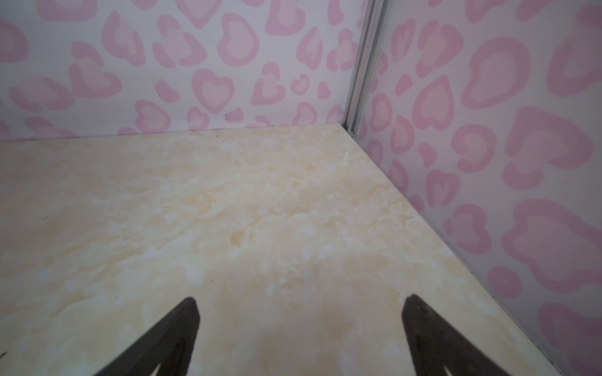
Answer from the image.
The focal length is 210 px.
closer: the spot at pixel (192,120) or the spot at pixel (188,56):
spot at pixel (188,56)
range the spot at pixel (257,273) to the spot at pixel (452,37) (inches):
15
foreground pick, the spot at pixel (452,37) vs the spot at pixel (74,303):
spot at pixel (74,303)
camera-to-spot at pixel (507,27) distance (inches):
9
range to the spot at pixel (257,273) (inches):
8
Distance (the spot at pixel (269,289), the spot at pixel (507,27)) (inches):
14
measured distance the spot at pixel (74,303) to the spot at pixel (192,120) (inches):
13
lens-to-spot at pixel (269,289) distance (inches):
8
